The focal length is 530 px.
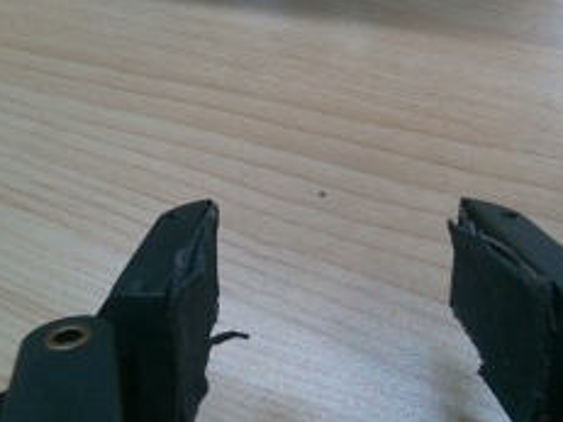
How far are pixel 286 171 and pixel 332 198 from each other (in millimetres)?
20

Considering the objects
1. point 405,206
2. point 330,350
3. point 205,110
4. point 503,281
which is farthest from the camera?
point 205,110

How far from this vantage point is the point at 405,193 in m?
0.160

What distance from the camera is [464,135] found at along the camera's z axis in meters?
0.170

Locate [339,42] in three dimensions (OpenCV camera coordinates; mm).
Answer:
(24, -67, 211)

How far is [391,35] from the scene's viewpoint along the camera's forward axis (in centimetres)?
20.8

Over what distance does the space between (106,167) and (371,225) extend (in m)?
0.099

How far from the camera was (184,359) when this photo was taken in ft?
0.247

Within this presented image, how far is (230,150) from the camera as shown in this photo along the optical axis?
7.32 inches

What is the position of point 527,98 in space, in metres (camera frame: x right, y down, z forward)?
(0.082, -0.037, 0.174)

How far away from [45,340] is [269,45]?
0.176 meters

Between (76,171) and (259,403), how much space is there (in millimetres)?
112

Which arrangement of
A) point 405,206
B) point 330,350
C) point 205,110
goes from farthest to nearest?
1. point 205,110
2. point 405,206
3. point 330,350

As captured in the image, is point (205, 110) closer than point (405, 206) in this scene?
No

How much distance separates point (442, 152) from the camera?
0.549ft

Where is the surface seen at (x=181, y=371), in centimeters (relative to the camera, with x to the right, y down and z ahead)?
(-1.4, 2.2, 7.4)

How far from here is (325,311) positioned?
14.2 cm

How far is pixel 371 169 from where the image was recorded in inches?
6.64

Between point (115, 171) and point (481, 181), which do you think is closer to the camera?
point (481, 181)

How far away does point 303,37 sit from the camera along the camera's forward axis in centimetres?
21.8

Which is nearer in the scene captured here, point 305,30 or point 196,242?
point 196,242

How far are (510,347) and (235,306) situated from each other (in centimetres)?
8.4

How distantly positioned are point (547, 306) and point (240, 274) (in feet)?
0.318
